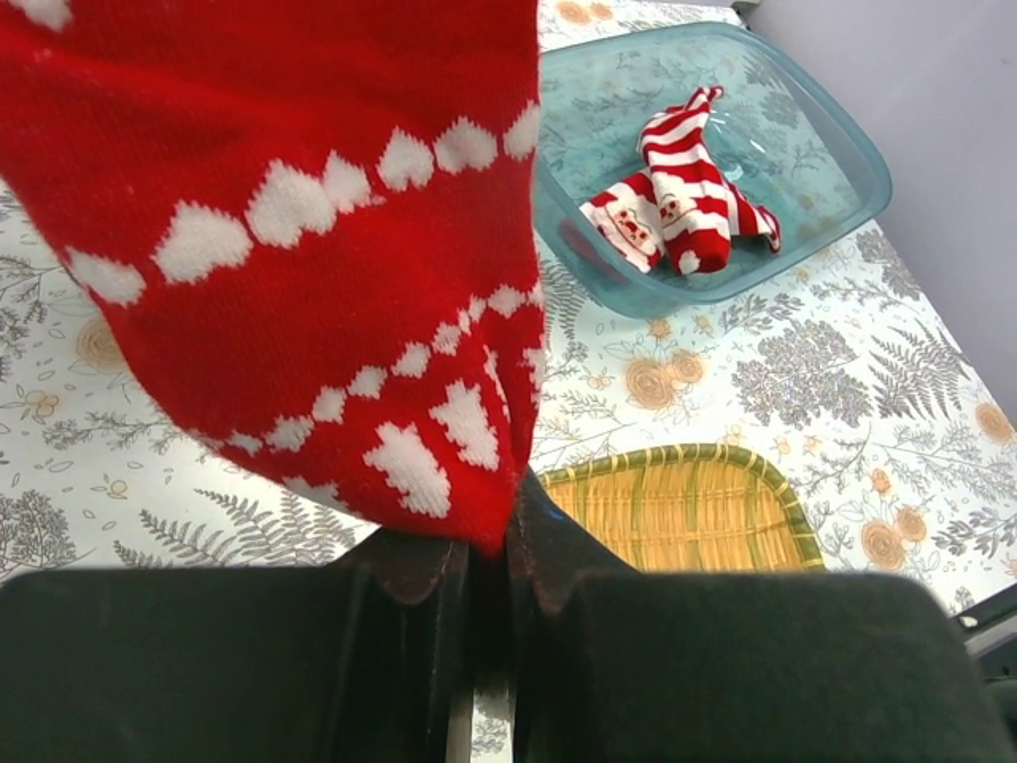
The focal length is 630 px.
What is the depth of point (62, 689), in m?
0.030
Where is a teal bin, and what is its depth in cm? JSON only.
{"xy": [782, 139], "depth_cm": 68.1}
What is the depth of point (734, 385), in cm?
50.4
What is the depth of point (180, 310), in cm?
7.4
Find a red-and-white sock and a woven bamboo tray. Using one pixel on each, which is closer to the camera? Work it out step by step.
Red-and-white sock: pixel (280, 189), depth ≈ 7.3 cm
Woven bamboo tray: pixel (676, 507), depth ≈ 42.3 cm
Compare the depths: 7.3 < 42.3
Closer: red-and-white sock
